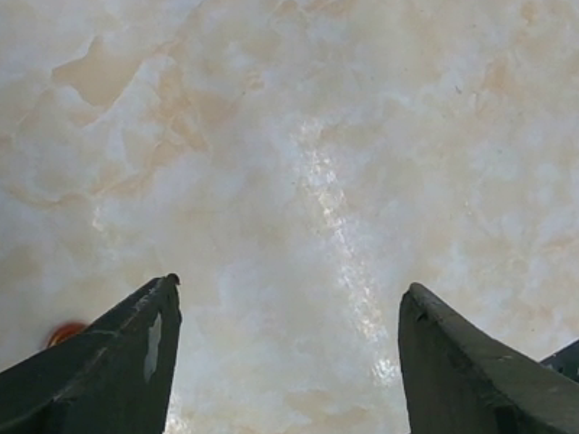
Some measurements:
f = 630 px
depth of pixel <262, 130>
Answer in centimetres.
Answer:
Approximately 32.9 centimetres.
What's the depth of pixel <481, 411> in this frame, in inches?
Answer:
Approximately 3.3 inches.
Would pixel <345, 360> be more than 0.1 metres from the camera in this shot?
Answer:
Yep.
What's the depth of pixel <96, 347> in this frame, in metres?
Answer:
Approximately 0.099 metres.
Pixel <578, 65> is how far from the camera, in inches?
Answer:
Approximately 15.8 inches.
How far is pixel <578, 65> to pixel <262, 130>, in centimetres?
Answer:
Approximately 21.8 centimetres.
